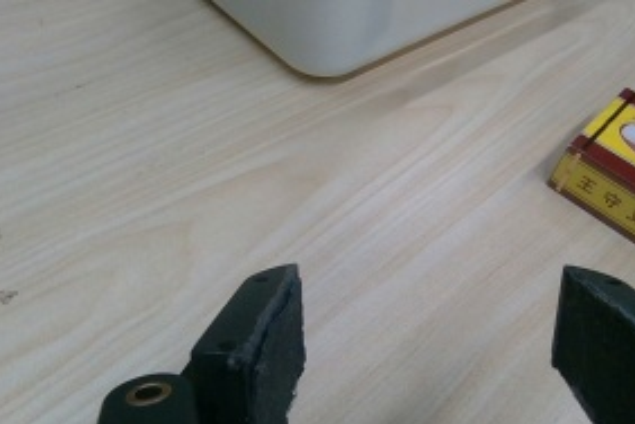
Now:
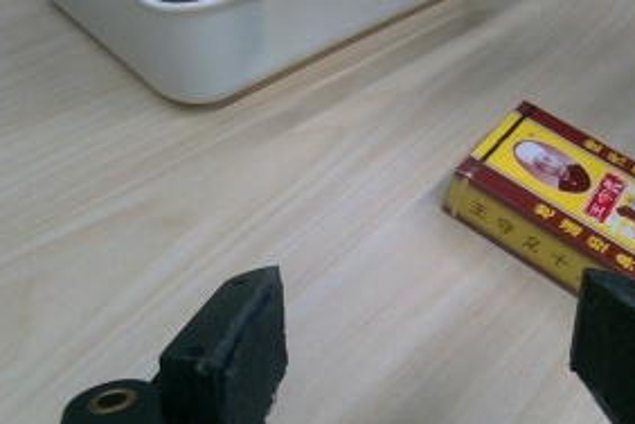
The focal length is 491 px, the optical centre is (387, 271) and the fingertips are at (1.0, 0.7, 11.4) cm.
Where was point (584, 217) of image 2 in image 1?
out of view
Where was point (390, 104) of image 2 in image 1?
[494, 87]
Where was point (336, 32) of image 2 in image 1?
[444, 19]
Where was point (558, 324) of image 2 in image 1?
out of view
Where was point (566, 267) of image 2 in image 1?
out of view
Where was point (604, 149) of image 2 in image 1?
out of view
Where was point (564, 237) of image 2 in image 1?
out of view
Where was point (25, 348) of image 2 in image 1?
[190, 278]
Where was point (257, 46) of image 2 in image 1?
[378, 27]
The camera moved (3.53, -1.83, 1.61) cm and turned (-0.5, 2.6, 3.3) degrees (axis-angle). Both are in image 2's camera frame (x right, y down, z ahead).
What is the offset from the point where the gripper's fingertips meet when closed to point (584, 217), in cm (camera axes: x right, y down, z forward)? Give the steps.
In image 1: out of view, so can't triangulate
Depth ≈ 17.6 cm
Right of the camera = (x − centre x) × depth / focal length = (584 − 387) × 17.6 / 491 = 7.1 cm
Down from the camera = (y − centre y) × depth / focal length = (217 − 271) × 17.6 / 491 = -1.9 cm
Offset = (right, down, depth) − fingertips = (7.1, -1.9, 17.6) − (1.0, 0.7, 11.4) = (6.1, -2.6, 6.2) cm
Between the fingers? no
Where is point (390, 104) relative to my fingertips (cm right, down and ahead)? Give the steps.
In image 1: (494, 87)
Lens distortion: small
Corrected for the turn = (494, 87) rotated by (0.5, -2.6, -3.3) degrees = (460, 78)
Shift in x = 460 − 390 = 70 px
Pixels from centre = 460 − 387 = 73 px
Depth = (focal length × move right − pixels from centre × move ahead) / shift = (491 × 3.53 − 73 × 1.61) / 70 = (1733.23 − 117.53) / 70 = 1615.7 / 70 = 23.1 cm
Right of the camera = (x − centre x) × depth / focal length = (390 − 387) × 23.1 / 491 = 0.1 cm
Down from the camera = (y − centre y) × depth / focal length = (104 − 271) × 23.1 / 491 = -7.9 cm
Offset = (right, down, depth) − fingertips = (0.1, -7.9, 23.1) − (1.0, 0.7, 11.4) = (-0.9, -8.6, 11.7) cm
Between the fingers? no
